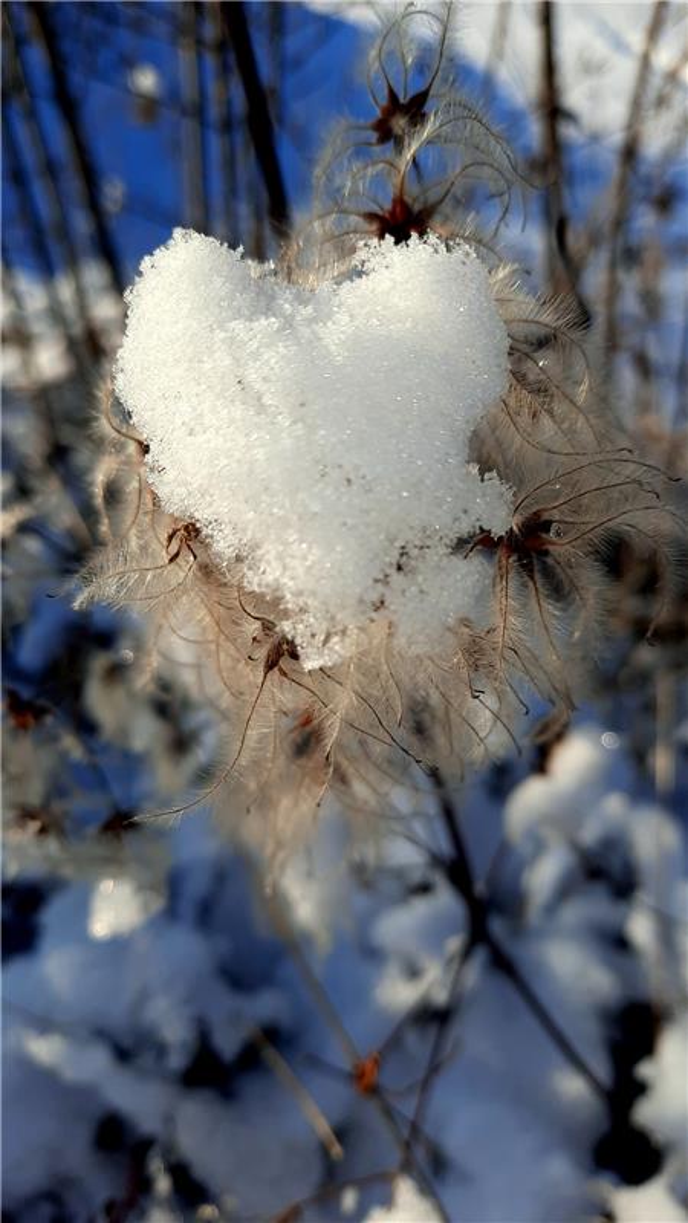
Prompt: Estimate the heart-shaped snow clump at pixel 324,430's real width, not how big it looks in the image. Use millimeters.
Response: 50mm.

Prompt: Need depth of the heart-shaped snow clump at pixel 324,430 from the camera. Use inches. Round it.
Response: 6in.

